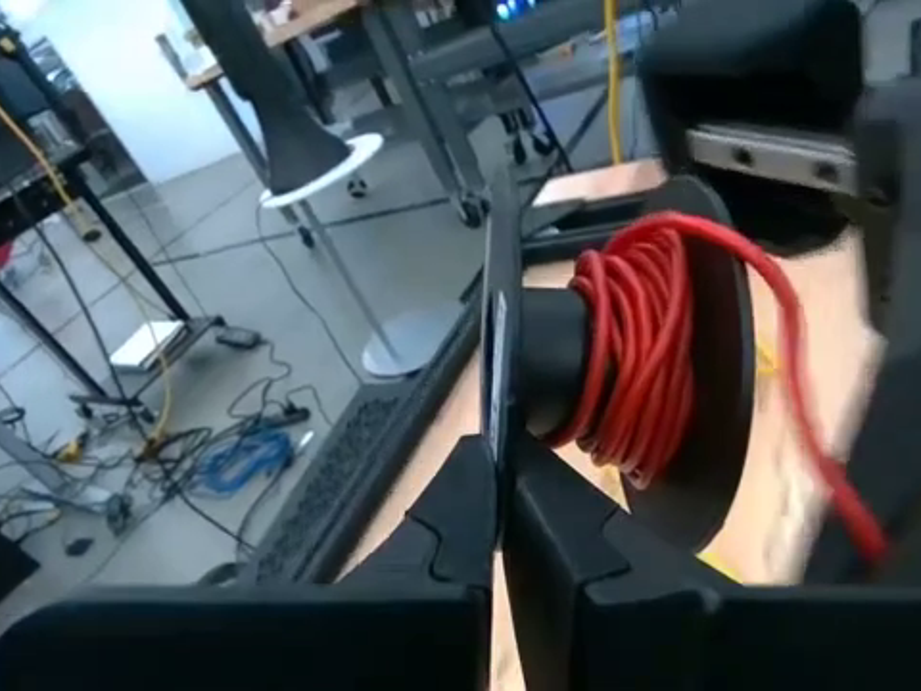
In the image from the wrist camera, what shift lines the gripper up on the black reel at pixel (x=718, y=394) (cm)? Digits only. Count left and up as positive.
[-3.5, 1.4]
